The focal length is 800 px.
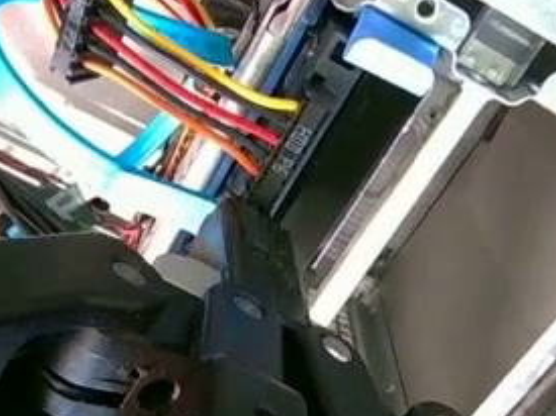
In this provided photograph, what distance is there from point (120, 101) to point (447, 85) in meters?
0.18

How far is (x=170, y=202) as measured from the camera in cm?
17.9

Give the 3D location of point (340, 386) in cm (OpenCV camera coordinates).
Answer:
(0.9, 2.6, 11.5)

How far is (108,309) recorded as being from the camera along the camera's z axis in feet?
0.35

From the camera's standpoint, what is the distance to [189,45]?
192 mm

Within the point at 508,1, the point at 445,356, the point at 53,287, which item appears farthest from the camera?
the point at 445,356

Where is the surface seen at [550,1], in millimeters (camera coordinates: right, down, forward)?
(44, -33, 142)

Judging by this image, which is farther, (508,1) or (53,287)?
(508,1)

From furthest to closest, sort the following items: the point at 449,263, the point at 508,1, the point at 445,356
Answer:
1. the point at 449,263
2. the point at 445,356
3. the point at 508,1

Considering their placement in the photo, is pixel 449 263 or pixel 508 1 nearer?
pixel 508 1

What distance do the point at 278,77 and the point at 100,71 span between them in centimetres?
3.6

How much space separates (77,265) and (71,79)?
6.7 cm

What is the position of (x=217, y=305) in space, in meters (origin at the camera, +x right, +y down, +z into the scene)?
(-0.009, 0.015, 0.119)

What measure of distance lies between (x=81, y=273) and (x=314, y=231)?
0.08 m

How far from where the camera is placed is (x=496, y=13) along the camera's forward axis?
158mm

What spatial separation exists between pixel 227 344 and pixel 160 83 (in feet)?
0.21

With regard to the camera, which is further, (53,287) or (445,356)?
(445,356)

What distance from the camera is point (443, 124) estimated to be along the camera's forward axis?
164mm

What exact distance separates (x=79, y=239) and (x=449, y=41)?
0.08 m

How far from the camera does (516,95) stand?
16.2cm

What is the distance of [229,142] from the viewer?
0.16 m

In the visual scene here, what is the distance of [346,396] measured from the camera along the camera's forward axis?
11.3 centimetres

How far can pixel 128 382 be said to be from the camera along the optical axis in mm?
109
